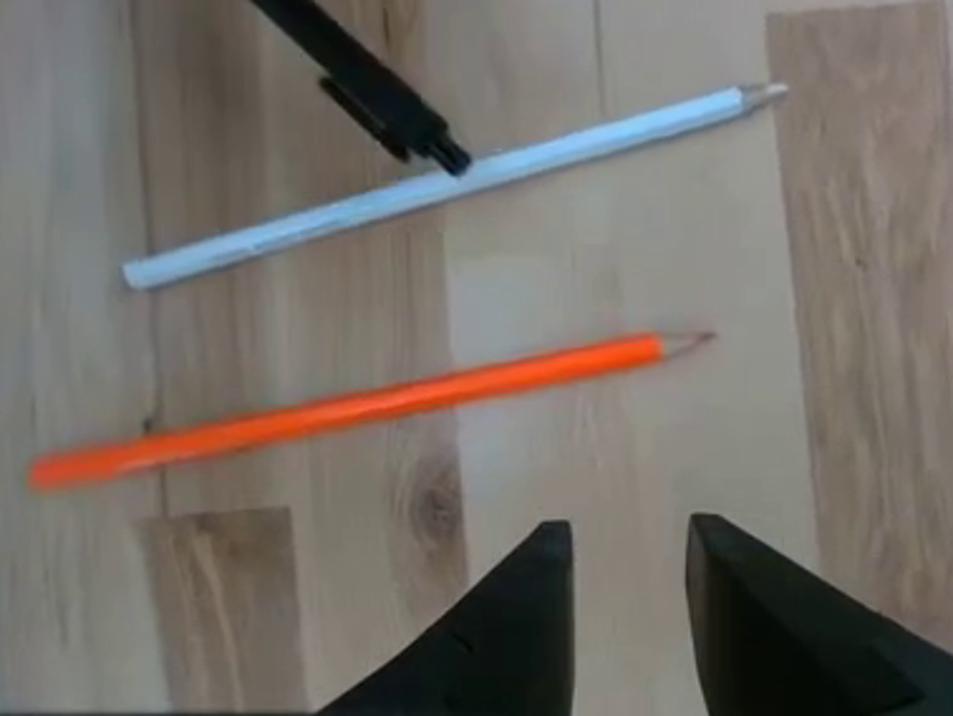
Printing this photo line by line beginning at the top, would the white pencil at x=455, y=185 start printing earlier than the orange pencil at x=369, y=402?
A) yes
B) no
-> A
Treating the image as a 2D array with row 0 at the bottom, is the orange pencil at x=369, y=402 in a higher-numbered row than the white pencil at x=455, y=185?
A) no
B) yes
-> A
